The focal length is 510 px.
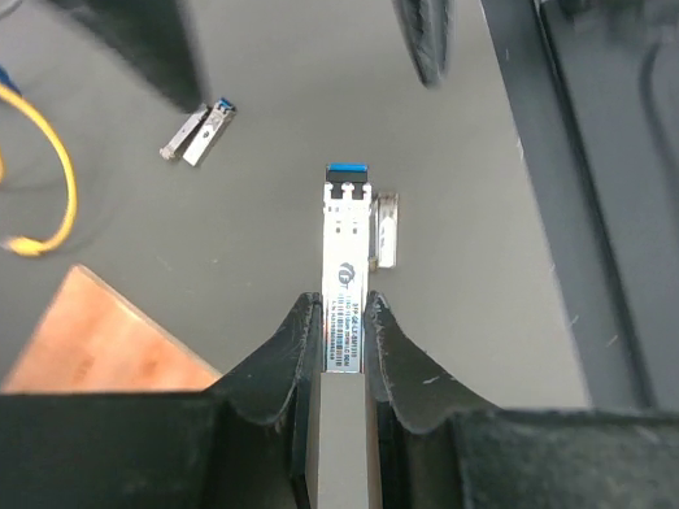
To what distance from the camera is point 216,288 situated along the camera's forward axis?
0.418 meters

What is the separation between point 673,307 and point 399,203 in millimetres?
201

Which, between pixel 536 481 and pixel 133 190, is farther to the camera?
pixel 133 190

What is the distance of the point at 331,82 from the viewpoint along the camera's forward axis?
0.394m

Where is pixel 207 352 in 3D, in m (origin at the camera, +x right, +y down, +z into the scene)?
(-0.109, 0.080, 0.419)

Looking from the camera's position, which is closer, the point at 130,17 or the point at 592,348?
the point at 130,17

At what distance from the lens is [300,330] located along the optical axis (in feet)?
0.370

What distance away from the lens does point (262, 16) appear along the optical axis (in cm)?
40.5

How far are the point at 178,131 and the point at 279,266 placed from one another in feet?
0.457

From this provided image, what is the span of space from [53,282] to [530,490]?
0.498 meters

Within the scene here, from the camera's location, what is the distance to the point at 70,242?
1.467ft

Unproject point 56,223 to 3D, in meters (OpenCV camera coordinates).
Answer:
(-0.254, -0.028, 0.451)

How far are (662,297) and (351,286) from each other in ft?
0.971

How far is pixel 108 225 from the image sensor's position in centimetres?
43.9

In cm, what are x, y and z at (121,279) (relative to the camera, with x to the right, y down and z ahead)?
(-18.8, 2.2, 43.6)

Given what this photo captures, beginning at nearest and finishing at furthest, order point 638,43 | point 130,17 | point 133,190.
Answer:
point 130,17
point 638,43
point 133,190

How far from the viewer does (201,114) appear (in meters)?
0.407

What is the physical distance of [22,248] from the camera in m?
0.448

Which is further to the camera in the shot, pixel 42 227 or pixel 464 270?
pixel 42 227

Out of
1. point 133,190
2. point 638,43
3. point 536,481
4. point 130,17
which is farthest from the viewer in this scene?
point 133,190

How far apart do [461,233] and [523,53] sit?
140 millimetres

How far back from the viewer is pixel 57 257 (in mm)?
450

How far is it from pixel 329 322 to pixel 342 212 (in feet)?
0.103
